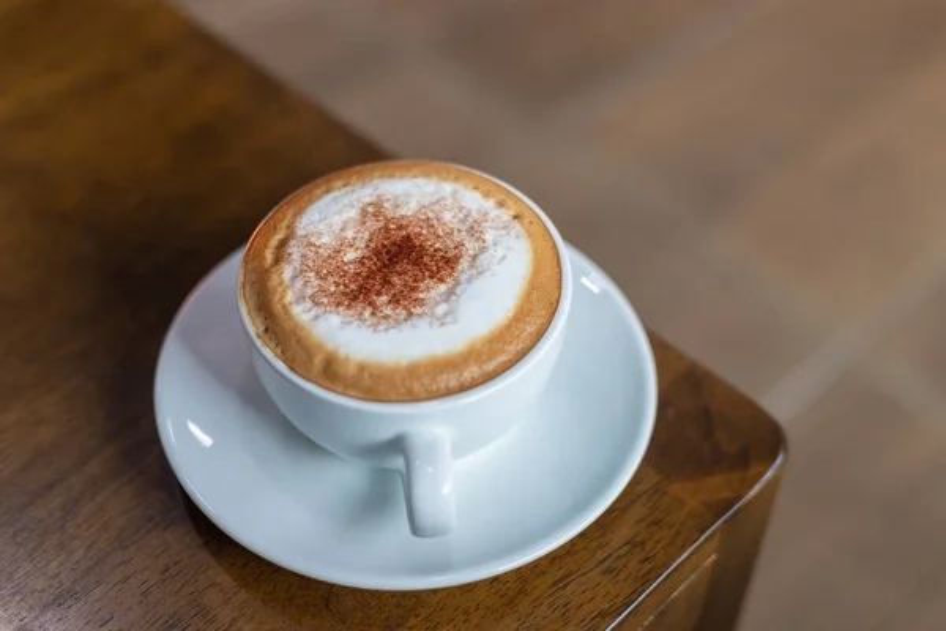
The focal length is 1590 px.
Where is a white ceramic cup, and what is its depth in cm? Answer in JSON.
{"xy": [420, 421], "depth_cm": 44.5}
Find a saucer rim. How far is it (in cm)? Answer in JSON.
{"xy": [489, 563], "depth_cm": 45.7}
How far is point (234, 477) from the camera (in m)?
0.48
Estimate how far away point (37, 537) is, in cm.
49.4
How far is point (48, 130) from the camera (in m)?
0.62
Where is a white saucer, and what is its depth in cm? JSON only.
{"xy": [368, 500], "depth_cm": 47.8}
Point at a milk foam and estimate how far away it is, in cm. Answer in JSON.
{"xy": [448, 305], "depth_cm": 45.6}
